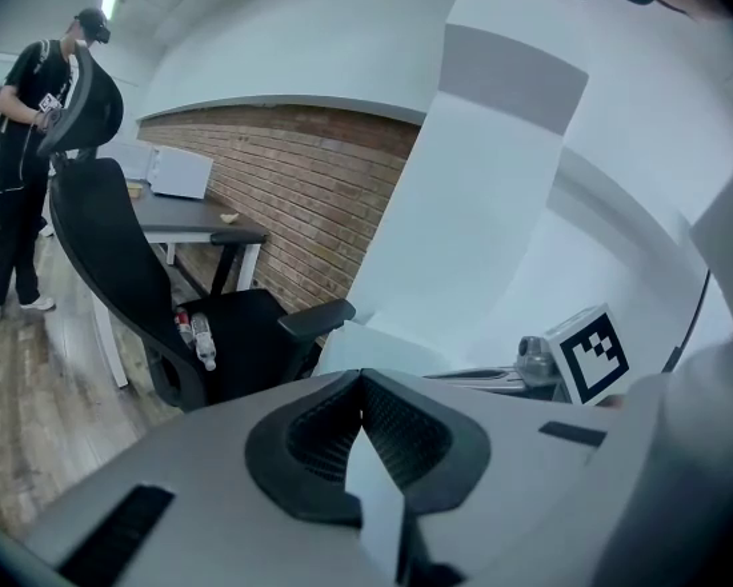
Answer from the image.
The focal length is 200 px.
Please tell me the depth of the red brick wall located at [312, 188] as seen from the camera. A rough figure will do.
roughly 84 cm
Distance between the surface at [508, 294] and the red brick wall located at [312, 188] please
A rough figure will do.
roughly 87 cm
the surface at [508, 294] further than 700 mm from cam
no
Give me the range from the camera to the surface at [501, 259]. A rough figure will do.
roughly 49 cm
